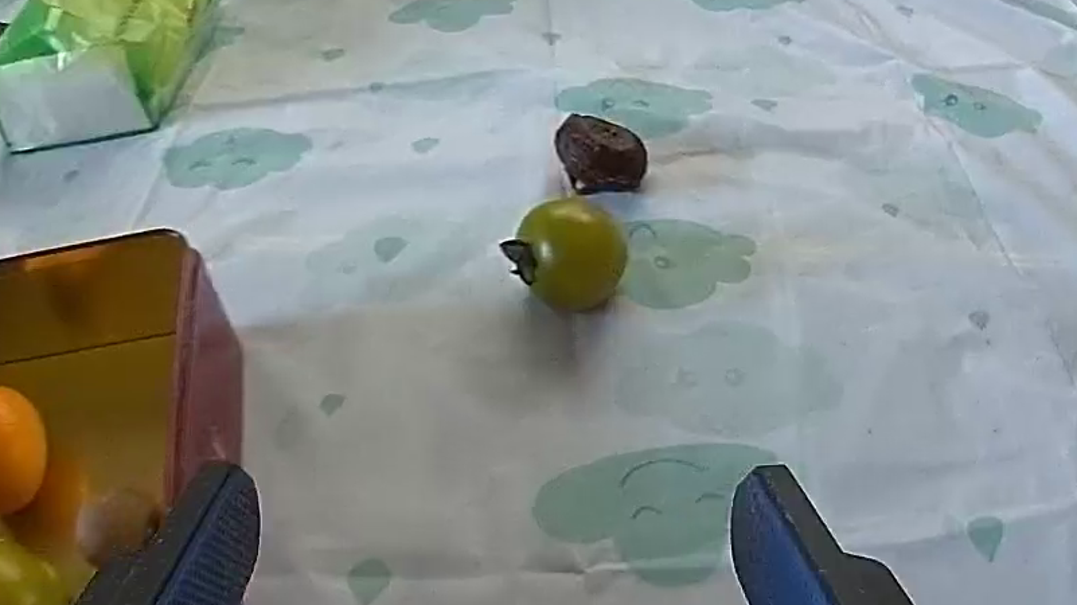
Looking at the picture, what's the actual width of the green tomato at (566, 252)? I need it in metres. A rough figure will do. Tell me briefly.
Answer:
Roughly 0.04m.
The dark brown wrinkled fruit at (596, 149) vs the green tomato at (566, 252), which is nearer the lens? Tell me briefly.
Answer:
Closer: the green tomato
